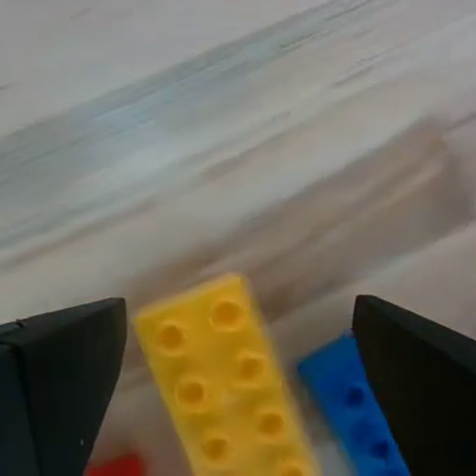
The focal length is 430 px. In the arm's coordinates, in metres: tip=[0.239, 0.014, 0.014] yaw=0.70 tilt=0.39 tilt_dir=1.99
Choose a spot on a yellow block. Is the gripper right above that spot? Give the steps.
Yellow block: at (221, 384)
Going straight down, the gripper lands at: (233, 310)
Error right in the image ≈ -0.003 m
Error up in the image ≈ -0.019 m
Image right, in the arm's axes = (cos(yaw), sin(yaw)) = (cos(0.70), sin(0.70)) = (0.765, 0.644)
Image up, in the arm's axes = (-sin(yaw), cos(yaw)) = (-0.644, 0.765)
Move = error right × image right + error up × image up = -0.003 × (0.765, 0.644) + (-0.019) × (-0.644, 0.765) = (0.010, -0.016) m
New position = tip + move = (0.239, 0.014) + (0.010, -0.016) = (0.249, -0.002) m
Distance to move = √(0.010² + (-0.016)²) = 0.019 m
Lined up (within 0.02 m)? 0.019 < 0.02, so yes
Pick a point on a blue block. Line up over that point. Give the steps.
Blue block: at (344, 405)
Going straight down, the gripper lands at: (233, 310)
Error right in the image ≈ 0.038 m
Error up in the image ≈ -0.032 m
Image right, in the arm's axes = (cos(yaw), sin(yaw)) = (cos(0.70), sin(0.70)) = (0.765, 0.644)
Image up, in the arm's axes = (-sin(yaw), cos(yaw)) = (-0.644, 0.765)
Move = error right × image right + error up × image up = 0.038 × (0.765, 0.644) + (-0.032) × (-0.644, 0.765) = (0.050, 0.000) m
New position = tip + move = (0.239, 0.014) + (0.050, 0.000) = (0.289, 0.014) m
Distance to move = √(0.050² + 0.000²) = 0.050 m
Lined up already (within 0.02 m)? 0.050 ≥ 0.02, so no
